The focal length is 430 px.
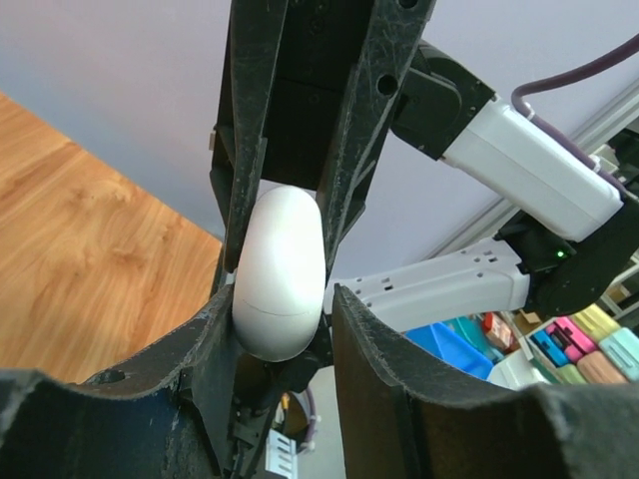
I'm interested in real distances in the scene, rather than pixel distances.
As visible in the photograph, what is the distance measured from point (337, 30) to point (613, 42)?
604mm

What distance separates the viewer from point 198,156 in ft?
2.123

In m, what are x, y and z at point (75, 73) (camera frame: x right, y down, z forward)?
(-0.338, -0.230, 0.573)

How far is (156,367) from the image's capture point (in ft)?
0.253

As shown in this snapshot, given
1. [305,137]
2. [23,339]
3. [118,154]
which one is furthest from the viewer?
[118,154]

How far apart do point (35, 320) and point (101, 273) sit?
0.330 feet

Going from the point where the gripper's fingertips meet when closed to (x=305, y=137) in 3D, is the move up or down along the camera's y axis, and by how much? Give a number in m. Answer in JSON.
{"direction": "up", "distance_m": 0.066}

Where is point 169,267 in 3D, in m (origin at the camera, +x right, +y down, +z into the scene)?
(-0.194, 0.037, 0.544)

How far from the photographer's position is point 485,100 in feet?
0.943

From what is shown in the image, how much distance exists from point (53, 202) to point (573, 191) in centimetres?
52.0

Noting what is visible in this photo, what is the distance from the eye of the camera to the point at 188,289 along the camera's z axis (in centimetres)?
54.1

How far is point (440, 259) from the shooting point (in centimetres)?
43.6

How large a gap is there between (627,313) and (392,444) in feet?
12.920

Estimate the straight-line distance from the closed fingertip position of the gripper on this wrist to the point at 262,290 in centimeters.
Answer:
3.4

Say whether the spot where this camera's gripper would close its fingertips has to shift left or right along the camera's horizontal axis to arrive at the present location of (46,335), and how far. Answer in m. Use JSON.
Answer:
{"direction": "left", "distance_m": 0.226}

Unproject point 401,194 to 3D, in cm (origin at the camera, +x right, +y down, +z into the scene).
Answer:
(13.1, -7.3, 70.8)

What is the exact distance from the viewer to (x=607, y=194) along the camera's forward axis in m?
0.365

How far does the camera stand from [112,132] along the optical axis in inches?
24.28

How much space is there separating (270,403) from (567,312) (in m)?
0.310

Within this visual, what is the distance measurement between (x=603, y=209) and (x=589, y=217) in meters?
0.012

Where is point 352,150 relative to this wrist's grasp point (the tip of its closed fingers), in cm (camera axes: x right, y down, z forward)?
(2.4, -5.2, 1.4)

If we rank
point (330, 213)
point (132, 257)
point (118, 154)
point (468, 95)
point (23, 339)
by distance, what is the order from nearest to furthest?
point (330, 213) < point (468, 95) < point (23, 339) < point (132, 257) < point (118, 154)

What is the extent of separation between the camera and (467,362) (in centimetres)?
84.8

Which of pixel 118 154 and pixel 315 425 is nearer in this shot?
pixel 315 425

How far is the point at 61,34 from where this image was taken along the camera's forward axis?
1.798 feet

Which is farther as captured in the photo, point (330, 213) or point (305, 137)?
point (305, 137)

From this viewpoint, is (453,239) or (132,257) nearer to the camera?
(132,257)
